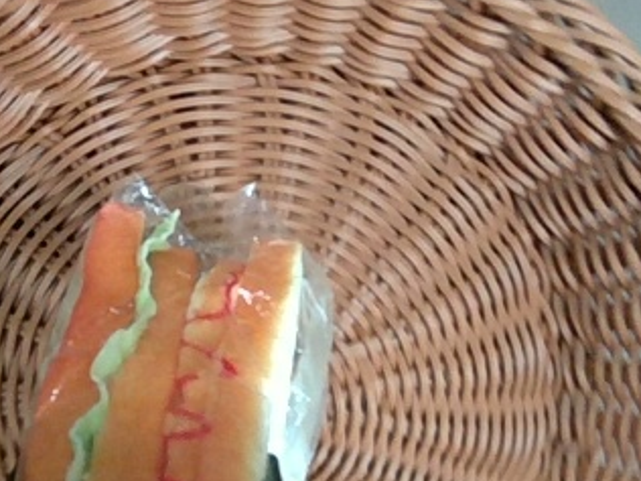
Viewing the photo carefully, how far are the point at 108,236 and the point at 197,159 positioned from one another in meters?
0.061

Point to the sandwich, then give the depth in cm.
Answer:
(165, 439), 13.5 cm

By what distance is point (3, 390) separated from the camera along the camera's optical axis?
0.771 feet

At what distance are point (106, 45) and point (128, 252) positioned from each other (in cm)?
7.1

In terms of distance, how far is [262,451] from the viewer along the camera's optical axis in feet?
0.462

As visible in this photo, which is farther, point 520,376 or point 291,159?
point 520,376

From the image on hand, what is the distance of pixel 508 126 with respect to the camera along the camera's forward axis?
245 mm

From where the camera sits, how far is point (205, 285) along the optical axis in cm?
17.5

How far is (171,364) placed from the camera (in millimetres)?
151

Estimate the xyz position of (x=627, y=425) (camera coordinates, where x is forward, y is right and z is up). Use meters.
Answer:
(0.261, 0.095, -0.058)

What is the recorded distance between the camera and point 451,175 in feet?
0.844

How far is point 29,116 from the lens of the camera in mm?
226

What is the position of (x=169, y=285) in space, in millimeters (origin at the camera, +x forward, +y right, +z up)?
(174, -34, -10)

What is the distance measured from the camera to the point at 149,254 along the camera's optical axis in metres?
0.183

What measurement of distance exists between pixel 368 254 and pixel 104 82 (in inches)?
3.86

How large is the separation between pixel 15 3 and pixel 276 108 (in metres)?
0.086

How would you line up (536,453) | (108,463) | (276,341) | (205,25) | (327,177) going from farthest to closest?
(536,453) → (327,177) → (205,25) → (276,341) → (108,463)

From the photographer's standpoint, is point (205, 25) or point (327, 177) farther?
point (327, 177)
